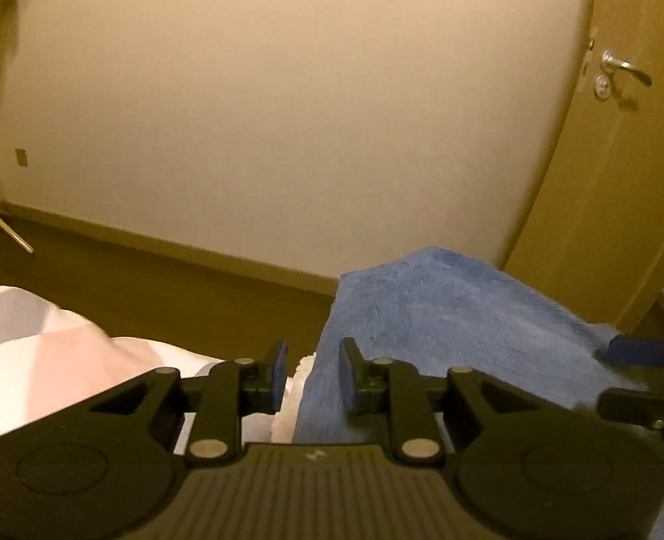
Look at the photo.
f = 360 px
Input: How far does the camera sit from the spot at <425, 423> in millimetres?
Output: 70
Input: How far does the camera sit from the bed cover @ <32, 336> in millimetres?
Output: 250
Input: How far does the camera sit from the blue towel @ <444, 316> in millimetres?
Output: 197
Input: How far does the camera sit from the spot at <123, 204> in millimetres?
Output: 1206
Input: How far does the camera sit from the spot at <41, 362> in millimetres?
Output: 235
